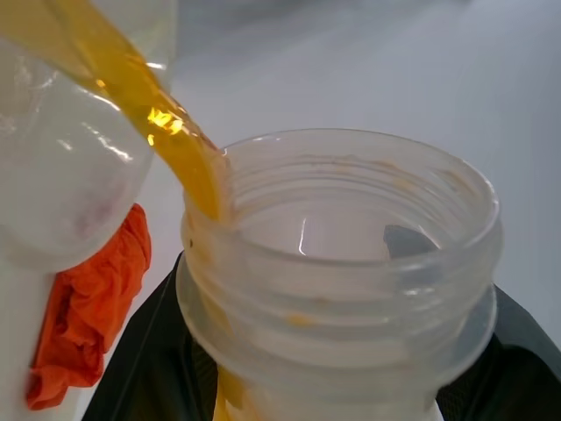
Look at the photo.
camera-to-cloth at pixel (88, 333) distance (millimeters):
427
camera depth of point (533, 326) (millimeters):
65
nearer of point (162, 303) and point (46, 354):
point (162, 303)
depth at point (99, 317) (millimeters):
429
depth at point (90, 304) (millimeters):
415
